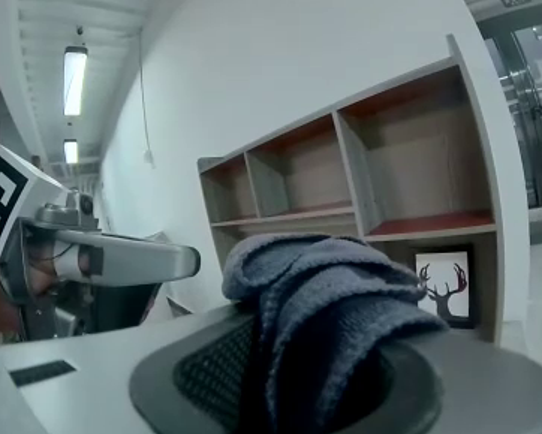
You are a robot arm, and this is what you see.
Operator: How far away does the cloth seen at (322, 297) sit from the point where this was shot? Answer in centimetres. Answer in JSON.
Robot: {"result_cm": 7.8}
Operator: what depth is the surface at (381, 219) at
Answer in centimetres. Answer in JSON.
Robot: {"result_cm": 51.8}
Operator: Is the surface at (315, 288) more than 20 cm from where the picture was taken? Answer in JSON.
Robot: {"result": false}
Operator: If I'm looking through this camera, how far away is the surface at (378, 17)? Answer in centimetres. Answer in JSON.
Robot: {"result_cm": 40.4}
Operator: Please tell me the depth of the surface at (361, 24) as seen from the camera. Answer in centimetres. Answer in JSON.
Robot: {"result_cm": 44.1}
